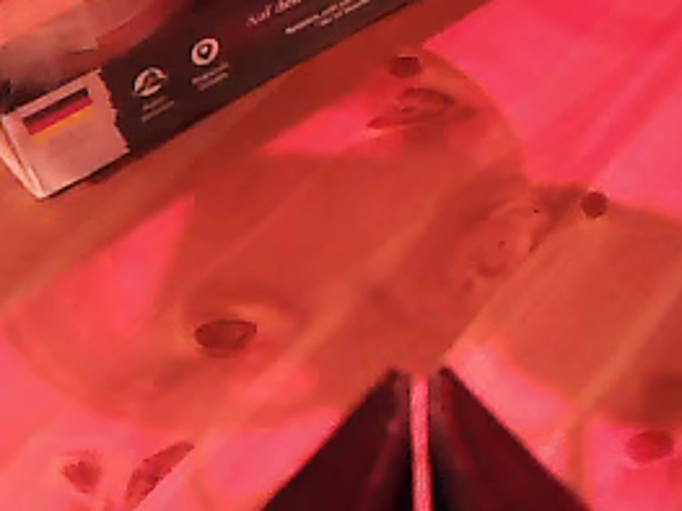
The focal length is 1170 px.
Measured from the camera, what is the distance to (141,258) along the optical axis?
47.1 cm

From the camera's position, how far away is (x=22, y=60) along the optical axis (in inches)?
17.65

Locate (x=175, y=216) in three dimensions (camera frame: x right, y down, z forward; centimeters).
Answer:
(-6.8, -1.6, 48.2)

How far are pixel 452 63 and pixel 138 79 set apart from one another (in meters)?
0.140

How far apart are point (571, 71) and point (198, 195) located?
0.171m

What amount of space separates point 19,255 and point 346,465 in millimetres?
393

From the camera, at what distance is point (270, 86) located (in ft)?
1.708

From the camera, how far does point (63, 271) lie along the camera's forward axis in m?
0.471

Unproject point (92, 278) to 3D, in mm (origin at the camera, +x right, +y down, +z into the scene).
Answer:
(-97, 9, 467)

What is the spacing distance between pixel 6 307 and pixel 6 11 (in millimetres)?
141

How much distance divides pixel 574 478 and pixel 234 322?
13.8 cm

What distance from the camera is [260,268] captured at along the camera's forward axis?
1.515 ft

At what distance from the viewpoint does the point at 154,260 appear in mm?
469

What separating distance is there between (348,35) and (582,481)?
23.7 cm

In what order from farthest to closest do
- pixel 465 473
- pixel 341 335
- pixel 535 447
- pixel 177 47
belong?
pixel 177 47 > pixel 341 335 > pixel 535 447 > pixel 465 473

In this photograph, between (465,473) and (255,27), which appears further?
(255,27)

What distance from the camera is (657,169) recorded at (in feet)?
1.538

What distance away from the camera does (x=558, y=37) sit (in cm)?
52.2

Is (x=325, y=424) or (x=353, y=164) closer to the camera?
(x=325, y=424)

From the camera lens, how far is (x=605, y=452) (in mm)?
398

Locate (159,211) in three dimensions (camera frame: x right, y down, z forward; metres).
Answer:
(-0.074, -0.018, 0.484)

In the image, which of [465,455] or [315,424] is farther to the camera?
[315,424]

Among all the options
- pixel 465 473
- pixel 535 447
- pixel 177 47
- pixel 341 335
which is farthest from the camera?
pixel 177 47
